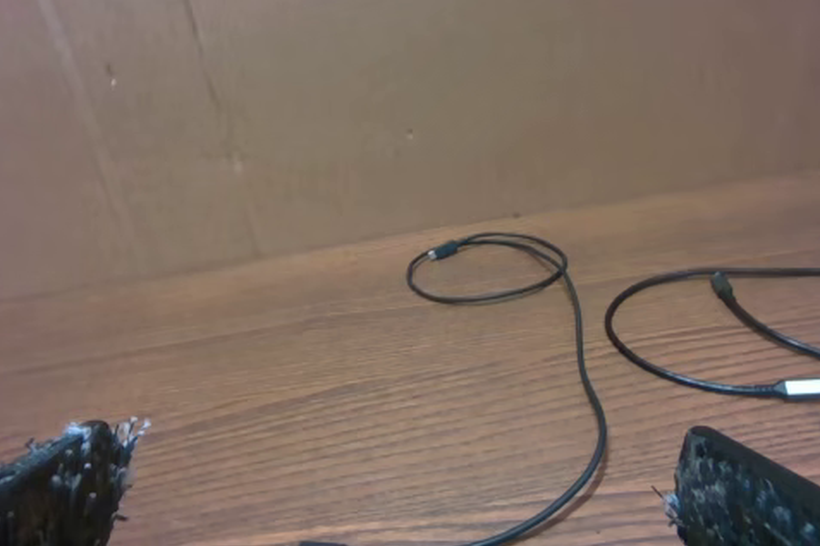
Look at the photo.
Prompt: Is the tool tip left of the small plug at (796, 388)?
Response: Yes

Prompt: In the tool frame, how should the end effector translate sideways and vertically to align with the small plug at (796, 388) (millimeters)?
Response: 225 millimeters right / 138 millimeters down

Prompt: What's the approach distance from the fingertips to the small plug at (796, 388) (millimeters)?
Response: Around 189 millimeters

